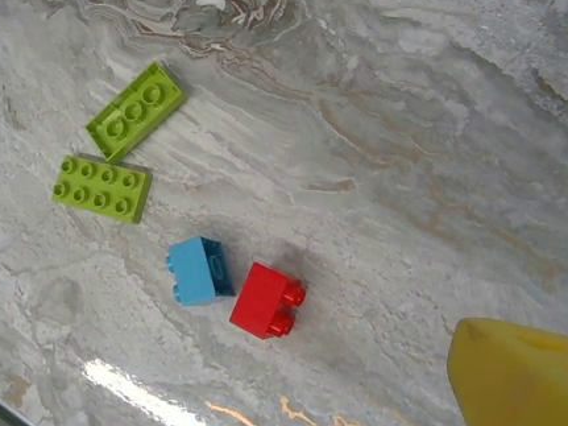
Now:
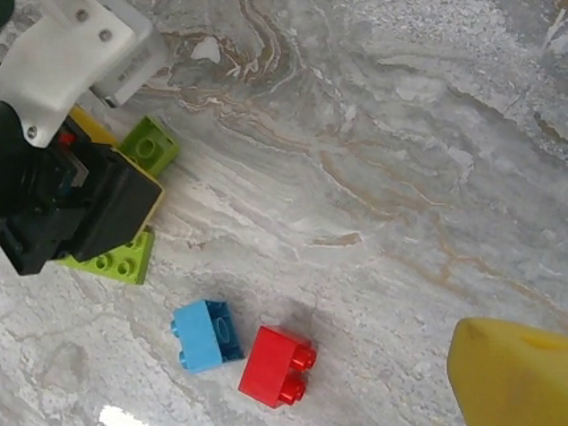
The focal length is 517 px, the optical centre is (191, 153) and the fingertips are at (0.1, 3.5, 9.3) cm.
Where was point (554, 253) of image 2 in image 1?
[539, 204]
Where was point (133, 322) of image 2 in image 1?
[128, 259]
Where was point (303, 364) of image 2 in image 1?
[293, 300]
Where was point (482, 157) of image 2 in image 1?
[478, 111]
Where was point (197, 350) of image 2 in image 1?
[191, 283]
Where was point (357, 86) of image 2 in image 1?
[361, 37]
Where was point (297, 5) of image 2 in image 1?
out of view
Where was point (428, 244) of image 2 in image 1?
[420, 192]
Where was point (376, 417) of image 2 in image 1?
[358, 352]
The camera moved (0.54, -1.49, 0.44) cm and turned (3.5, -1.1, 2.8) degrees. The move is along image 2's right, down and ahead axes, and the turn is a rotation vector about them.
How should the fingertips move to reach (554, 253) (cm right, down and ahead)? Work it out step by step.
Match in image 1: (539, 204)
Lens distortion: small
With the camera's turn undone = (539, 204) rotated by (-3.5, 1.1, -2.8) degrees = (559, 219)
Shift in y = 219 − 253 = -34 px
Pixels from centre = 219 − 153 = 66 px
Depth = (focal length × move down − pixels from centre × move ahead) ÷ shift = (517 × (-1.49) − 66 × 0.44) ÷ (-34) = (-770.33 − 29.04) ÷ (-34) = -799.37 ÷ (-34) = 23.5 cm
Right of the camera ≈ 16.7 cm
Down from the camera ≈ 4.6 cm
Offset = (right, down, depth) − fingertips = (16.7, 4.6, 23.5) − (0.1, 3.5, 9.3) = (16.6, 1.1, 14.2) cm
Between the fingers? no
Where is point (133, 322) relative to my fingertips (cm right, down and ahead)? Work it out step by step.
Match in image 1: (128, 259)
Lens distortion: small
With the camera's turn undone = (128, 259) rotated by (-3.5, 1.1, -2.8) degrees = (143, 295)
Shift in y = 295 − 322 = -27 px
Pixels from centre = 295 − 153 = 142 px
Depth = (focal length × move down − pixels from centre × move ahead) ÷ shift = (517 × (-1.49) − 142 × 0.44) ÷ (-27) = (-770.33 − 62.48) ÷ (-27) = -832.81 ÷ (-27) = 30.8 cm
Right of the camera = (x − centre x) × depth ÷ focal length = (133 − 191) × 30.8 ÷ 517 = -3.5 cm
Down from the camera = (y − centre y) × depth ÷ focal length = (322 − 153) × 30.8 ÷ 517 = 10.1 cm
Offset = (right, down, depth) − fingertips = (-3.5, 10.1, 30.8) − (0.1, 3.5, 9.3) = (-3.6, 6.6, 21.5) cm
Between the fingers? no
